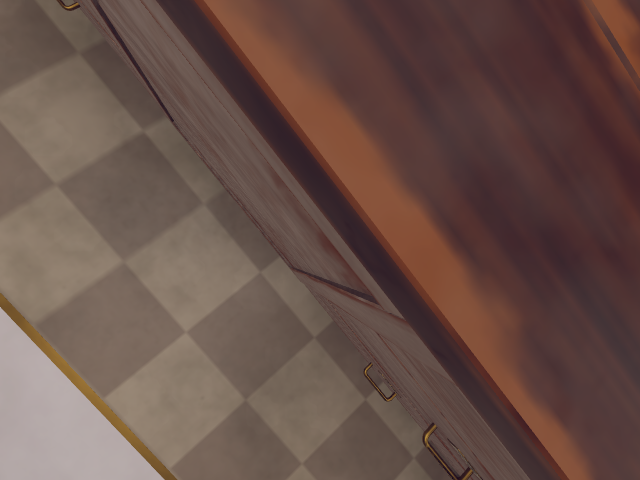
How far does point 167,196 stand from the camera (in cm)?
91.2

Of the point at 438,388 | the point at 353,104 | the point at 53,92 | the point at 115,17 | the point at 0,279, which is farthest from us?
the point at 53,92

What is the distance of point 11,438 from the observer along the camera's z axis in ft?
2.602

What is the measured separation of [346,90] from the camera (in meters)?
0.095

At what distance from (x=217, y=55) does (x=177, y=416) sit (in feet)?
3.560

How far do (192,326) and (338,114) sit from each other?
97.2cm

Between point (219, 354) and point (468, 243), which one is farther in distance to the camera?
point (219, 354)

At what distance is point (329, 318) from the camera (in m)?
1.004

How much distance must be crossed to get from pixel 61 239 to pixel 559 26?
1.147m

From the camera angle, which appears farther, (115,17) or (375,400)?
(375,400)

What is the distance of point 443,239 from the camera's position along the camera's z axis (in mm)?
100

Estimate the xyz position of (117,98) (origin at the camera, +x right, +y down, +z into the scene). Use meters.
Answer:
(-0.651, -0.455, 0.895)

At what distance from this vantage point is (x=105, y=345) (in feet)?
2.799

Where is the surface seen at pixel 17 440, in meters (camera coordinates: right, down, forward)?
(-0.864, 0.573, 0.796)

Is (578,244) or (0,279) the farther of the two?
(0,279)

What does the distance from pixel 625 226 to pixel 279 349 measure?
965mm

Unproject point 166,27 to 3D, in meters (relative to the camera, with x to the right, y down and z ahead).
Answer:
(-0.095, -0.131, 0.172)

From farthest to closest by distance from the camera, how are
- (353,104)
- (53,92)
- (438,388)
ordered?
1. (53,92)
2. (438,388)
3. (353,104)

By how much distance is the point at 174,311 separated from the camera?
0.898 m

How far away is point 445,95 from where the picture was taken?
10.3 centimetres

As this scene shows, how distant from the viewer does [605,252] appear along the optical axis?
115 mm

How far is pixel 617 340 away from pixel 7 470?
135.5 cm

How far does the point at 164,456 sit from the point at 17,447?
39.4 centimetres
